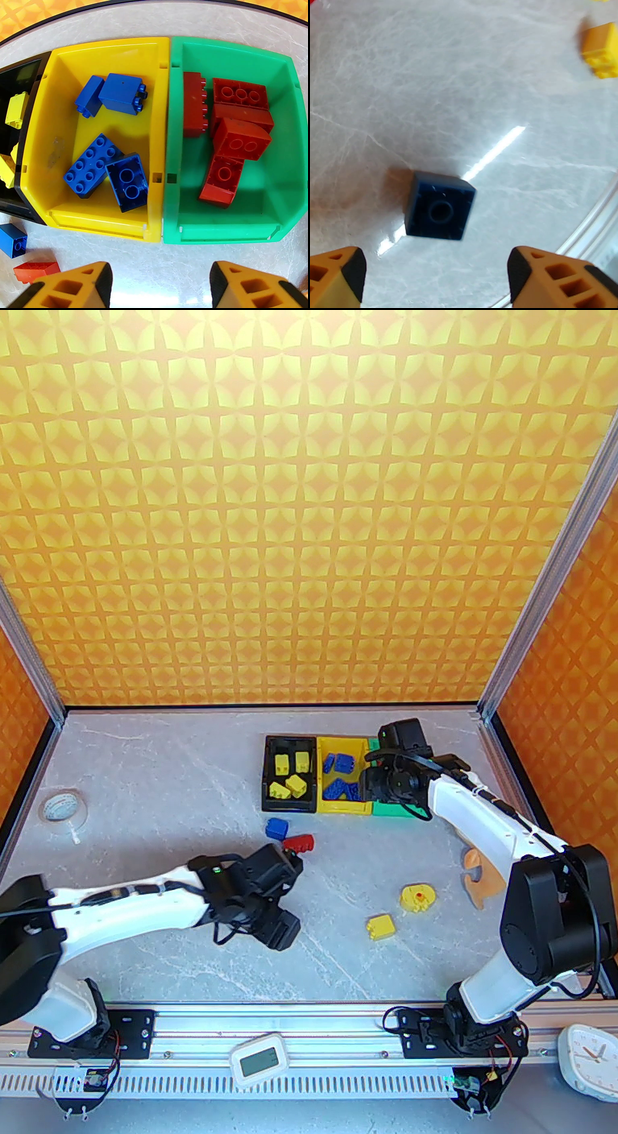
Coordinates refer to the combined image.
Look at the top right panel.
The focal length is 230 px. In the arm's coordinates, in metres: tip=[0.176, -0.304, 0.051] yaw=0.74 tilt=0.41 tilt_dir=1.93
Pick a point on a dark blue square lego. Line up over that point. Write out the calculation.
Dark blue square lego: at (439, 210)
Where the gripper would land: (413, 228)
Error right in the image: about 0.015 m
Error up in the image: about 0.008 m
Image right, in the arm's axes = (cos(yaw), sin(yaw)) = (cos(0.74), sin(0.74)) = (0.738, 0.674)
Image up, in the arm's axes = (-sin(yaw), cos(yaw)) = (-0.674, 0.738)
Move = error right * image right + error up * image up = 0.015 * (0.738, 0.674) + 0.008 * (-0.674, 0.738) = (0.006, 0.016) m
New position = tip + move = (0.176, -0.304) + (0.006, 0.016) = (0.182, -0.288) m
Length of the move = sqrt(0.006^2 + 0.016^2) = 0.017 m
Lined up before moving (within 0.02 m)? 0.017 < 0.02, so yes
